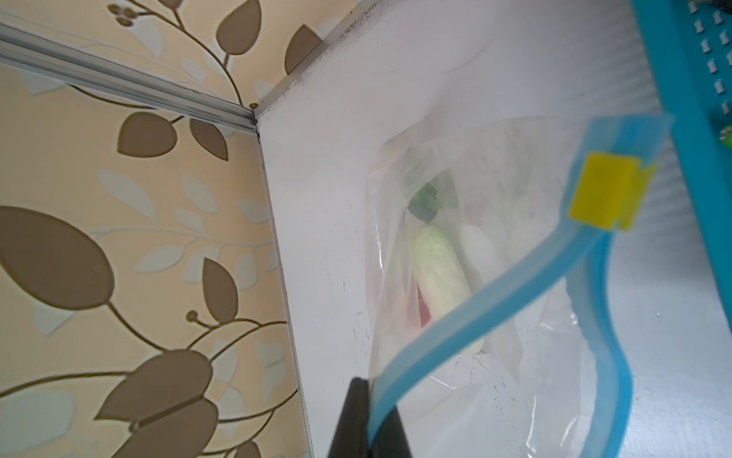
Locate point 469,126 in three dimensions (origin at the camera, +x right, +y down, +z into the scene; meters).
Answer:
(0.115, -0.106, 0.315)

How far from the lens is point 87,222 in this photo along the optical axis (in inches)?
14.58

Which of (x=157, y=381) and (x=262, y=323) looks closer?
(x=157, y=381)

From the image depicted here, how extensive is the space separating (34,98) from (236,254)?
0.998ft

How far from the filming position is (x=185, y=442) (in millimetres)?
399

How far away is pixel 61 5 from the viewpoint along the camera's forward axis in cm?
36.3

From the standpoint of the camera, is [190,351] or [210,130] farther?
[210,130]

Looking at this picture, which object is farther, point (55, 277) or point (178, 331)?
point (178, 331)

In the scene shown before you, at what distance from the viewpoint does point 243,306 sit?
505 mm

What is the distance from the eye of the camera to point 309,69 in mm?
481

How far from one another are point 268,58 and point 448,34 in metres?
0.327

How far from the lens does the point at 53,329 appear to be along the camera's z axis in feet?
1.066

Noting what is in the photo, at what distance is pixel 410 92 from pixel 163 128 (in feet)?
1.304

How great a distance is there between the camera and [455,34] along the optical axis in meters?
0.324

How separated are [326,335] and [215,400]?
0.632ft

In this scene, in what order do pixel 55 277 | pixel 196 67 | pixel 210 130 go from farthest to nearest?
pixel 210 130 > pixel 196 67 > pixel 55 277

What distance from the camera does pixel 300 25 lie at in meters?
0.459

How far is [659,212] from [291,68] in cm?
55.1

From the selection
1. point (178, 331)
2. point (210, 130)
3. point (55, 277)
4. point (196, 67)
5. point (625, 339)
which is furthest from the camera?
point (210, 130)

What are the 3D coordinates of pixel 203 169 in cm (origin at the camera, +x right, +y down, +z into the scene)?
(-28.4, -9.7, 50.0)

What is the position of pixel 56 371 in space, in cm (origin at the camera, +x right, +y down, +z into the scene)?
(-35.0, 15.1, 32.2)

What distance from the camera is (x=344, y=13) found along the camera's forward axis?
1.466 feet

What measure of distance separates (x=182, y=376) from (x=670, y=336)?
560 mm
